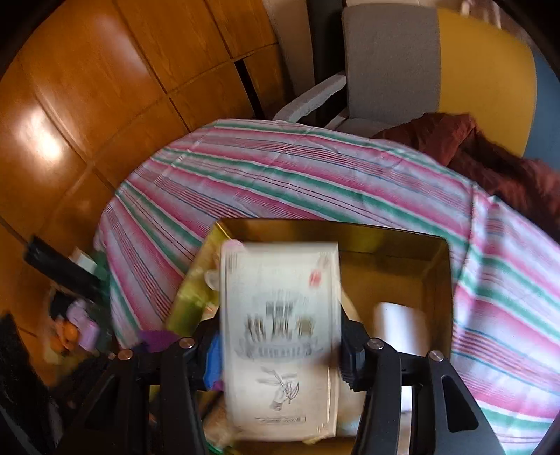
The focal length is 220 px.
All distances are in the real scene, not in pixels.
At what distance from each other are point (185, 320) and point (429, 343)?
0.857 feet

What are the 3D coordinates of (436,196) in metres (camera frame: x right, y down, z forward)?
(0.226, -0.070, 0.244)

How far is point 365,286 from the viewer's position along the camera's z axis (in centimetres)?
21.7

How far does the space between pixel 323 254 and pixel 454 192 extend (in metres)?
0.299

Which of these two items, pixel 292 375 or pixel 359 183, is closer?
pixel 292 375

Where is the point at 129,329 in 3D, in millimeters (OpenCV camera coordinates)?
(-250, 141, 276)

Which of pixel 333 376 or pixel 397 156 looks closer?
pixel 333 376

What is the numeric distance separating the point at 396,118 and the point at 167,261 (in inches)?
34.30

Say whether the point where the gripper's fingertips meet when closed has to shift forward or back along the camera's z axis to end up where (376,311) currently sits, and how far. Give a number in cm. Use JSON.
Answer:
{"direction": "forward", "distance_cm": 3.8}

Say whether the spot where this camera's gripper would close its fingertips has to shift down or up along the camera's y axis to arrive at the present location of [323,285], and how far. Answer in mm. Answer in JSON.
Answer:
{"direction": "up", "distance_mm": 20}

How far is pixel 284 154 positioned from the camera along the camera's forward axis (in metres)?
0.386

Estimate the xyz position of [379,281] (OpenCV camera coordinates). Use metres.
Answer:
(0.110, 0.040, 0.215)

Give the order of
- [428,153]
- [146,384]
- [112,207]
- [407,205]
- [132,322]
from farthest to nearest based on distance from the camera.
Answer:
[112,207] > [428,153] > [132,322] > [407,205] > [146,384]

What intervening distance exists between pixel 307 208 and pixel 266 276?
0.228 meters

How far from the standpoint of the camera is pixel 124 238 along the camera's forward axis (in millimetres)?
417

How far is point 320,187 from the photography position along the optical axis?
12.39 inches

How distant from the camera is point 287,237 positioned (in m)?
0.256

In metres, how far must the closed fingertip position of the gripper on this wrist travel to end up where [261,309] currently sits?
0.050

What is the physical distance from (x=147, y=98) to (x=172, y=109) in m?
0.126

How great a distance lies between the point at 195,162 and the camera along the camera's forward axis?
1.605 ft

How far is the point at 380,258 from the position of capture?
226 mm

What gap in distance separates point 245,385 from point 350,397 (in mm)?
108

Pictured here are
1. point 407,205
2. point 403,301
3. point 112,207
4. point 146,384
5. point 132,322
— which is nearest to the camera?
point 146,384

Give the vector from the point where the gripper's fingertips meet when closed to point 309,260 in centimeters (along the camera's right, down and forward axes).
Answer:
(1.2, -3.0, -4.0)

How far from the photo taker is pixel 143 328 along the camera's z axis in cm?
27.0

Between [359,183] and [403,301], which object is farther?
[359,183]

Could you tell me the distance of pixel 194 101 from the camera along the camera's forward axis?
709 millimetres
